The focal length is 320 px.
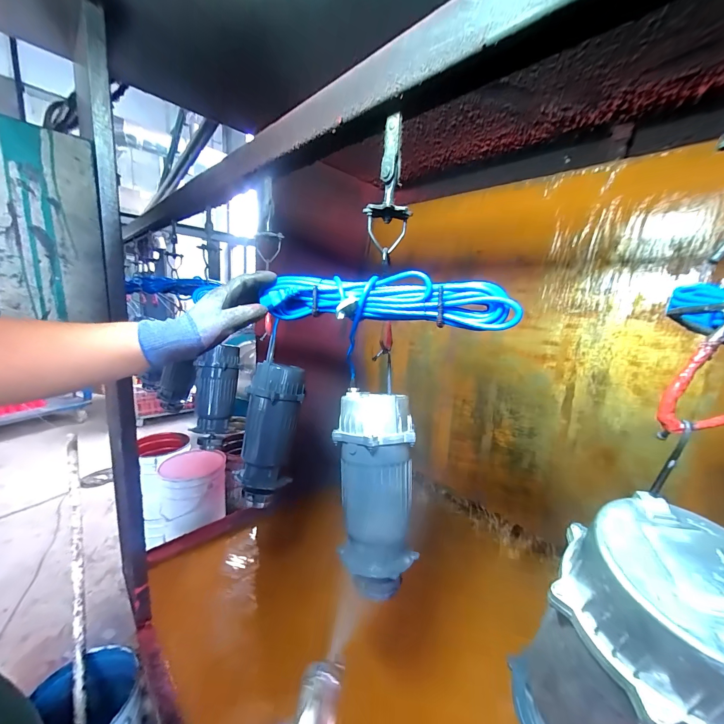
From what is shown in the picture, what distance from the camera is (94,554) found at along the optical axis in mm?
1803

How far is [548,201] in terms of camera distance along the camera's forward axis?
39.54 inches

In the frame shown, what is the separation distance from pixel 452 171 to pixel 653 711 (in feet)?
5.13

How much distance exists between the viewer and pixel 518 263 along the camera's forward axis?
1.10m

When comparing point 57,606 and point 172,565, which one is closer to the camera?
point 172,565

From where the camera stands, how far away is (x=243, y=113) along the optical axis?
103.4 centimetres

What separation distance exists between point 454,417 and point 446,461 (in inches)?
8.87

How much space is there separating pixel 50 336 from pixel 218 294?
191mm

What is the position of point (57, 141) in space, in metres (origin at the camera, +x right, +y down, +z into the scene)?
(-0.639, -0.462, 0.666)

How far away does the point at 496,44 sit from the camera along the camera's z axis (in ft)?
1.17

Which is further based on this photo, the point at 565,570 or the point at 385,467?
the point at 385,467

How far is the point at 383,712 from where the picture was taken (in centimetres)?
86.0

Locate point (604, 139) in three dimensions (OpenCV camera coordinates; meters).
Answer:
(0.771, -0.709, 1.010)

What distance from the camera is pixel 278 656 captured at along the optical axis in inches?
40.00

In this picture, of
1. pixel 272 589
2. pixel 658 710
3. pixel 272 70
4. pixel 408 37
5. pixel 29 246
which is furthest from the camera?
pixel 272 589

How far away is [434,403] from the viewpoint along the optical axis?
1385mm

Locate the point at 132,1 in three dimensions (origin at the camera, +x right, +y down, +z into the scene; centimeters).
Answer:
(-57.4, -90.1, 79.3)

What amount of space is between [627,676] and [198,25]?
4.546 feet

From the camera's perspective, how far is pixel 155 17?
81.8 centimetres

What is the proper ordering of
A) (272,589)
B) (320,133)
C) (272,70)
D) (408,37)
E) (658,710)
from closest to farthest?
1. (658,710)
2. (408,37)
3. (320,133)
4. (272,70)
5. (272,589)

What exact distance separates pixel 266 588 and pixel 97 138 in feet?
4.78

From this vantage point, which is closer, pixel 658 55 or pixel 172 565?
pixel 658 55

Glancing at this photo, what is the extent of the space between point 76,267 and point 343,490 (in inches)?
30.38
